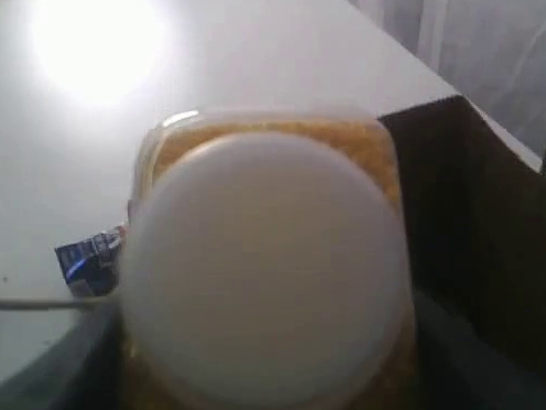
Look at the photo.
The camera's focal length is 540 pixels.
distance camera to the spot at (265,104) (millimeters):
691
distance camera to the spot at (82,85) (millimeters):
739
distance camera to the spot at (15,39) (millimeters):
827
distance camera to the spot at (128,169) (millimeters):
623
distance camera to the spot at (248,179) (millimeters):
88
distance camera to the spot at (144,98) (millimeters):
713
